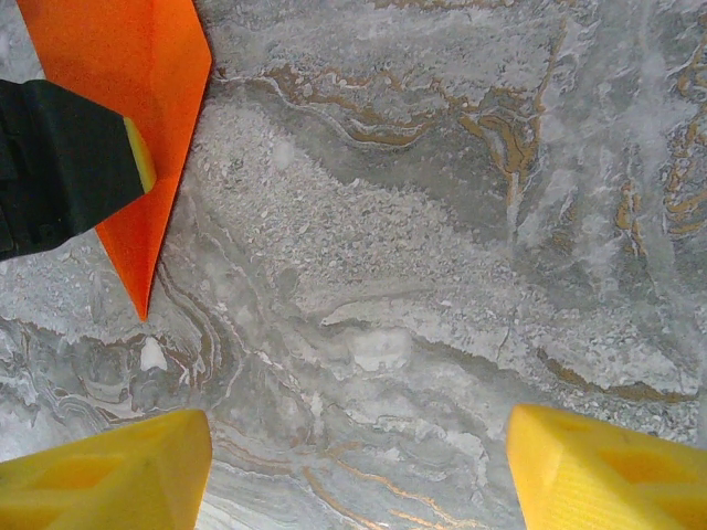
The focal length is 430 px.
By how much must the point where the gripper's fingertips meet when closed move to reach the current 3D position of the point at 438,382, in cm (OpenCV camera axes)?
(2.8, 0.5, 5.5)

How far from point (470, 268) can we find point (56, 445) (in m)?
0.28

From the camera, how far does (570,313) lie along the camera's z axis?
5.09 inches

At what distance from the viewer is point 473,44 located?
0.483 feet

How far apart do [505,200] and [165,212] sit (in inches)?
6.62

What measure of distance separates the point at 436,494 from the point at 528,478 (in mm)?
72

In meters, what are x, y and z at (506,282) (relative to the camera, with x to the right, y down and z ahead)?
(0.049, 0.005, 0.139)

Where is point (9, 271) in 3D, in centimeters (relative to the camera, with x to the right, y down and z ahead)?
(-24.9, 0.4, 30.7)

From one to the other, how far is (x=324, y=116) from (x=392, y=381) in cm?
10.9

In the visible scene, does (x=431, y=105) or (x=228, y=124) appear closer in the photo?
(x=431, y=105)

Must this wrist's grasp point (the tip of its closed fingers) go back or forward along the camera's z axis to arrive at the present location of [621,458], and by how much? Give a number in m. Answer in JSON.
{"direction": "back", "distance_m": 0.022}

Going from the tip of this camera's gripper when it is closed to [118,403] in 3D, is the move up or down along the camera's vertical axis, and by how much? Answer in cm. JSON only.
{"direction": "down", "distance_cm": 4.1}

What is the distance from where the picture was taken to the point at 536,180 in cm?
13.5

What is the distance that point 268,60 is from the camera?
0.19 m

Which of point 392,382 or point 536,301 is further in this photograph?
point 392,382

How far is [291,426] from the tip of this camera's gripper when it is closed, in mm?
95

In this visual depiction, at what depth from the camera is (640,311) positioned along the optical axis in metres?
0.12

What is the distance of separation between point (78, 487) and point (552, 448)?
0.08m

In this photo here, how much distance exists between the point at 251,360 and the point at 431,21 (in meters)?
0.15

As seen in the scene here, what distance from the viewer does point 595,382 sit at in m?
0.12

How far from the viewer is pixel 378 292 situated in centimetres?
16.1

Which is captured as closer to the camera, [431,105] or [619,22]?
[619,22]

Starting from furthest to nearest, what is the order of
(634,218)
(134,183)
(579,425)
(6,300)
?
(6,300), (134,183), (634,218), (579,425)

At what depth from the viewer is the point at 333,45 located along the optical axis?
176 mm

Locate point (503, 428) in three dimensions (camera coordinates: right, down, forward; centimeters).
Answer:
(4.7, 5.2, 13.7)

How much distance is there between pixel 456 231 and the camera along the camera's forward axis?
0.15 metres

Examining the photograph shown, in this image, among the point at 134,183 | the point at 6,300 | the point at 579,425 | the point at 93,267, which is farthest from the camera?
the point at 6,300
